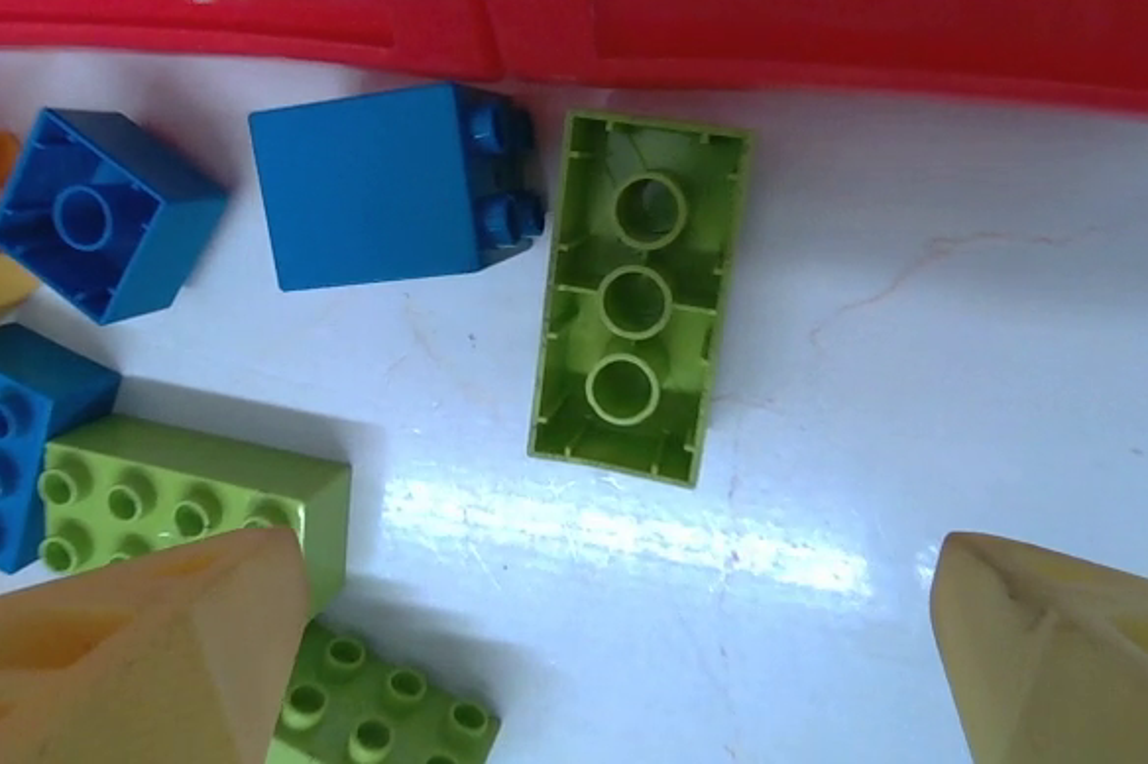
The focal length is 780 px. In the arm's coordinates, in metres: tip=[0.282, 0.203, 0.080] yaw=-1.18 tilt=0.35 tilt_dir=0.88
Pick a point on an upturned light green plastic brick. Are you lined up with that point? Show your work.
Upturned light green plastic brick: at (635, 293)
Spot straight below the gripper: (666, 430)
Gap right in the picture: about -0.005 m
Gap up in the picture: about 0.026 m
Picture right, in the arm's axes = (cos(yaw), sin(yaw)) = (cos(-1.18), sin(-1.18)) = (0.381, -0.925)
Picture up, in the arm's axes = (-sin(yaw), cos(yaw)) = (0.925, 0.381)
Move = gap right * picture right + gap up * picture up = -0.005 * (0.381, -0.925) + 0.026 * (0.925, 0.381) = (0.022, 0.015) m
New position = tip + move = (0.282, 0.203) + (0.022, 0.015) = (0.304, 0.218) m
Distance to move = sqrt(0.022^2 + 0.015^2) = 0.027 m
Lined up (within 0.02 m)? 0.027 >= 0.02, so no
